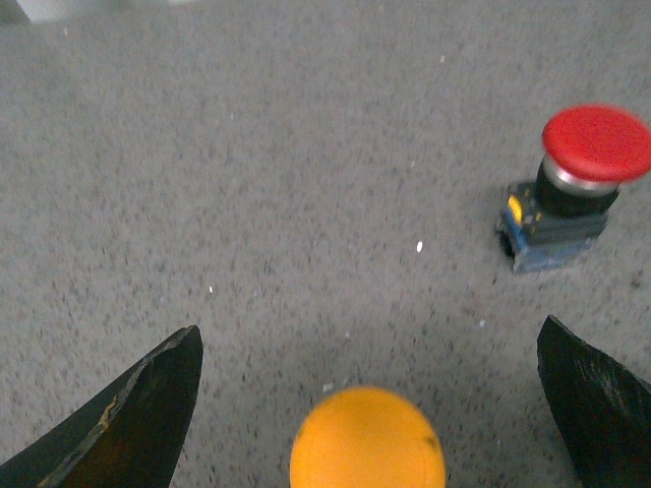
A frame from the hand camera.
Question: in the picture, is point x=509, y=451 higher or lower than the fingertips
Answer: Point x=509, y=451 is lower in the picture.

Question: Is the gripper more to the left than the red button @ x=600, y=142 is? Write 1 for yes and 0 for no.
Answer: 1

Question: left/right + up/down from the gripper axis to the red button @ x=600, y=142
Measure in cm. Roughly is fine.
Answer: The gripper should go 9cm right and 3cm up.

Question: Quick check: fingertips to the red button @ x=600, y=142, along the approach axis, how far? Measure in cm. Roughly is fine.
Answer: The red button @ x=600, y=142: 7cm.

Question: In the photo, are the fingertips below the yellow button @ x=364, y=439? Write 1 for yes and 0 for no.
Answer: 0.

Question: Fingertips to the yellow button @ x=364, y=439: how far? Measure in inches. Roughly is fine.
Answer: My estimate: 1in.

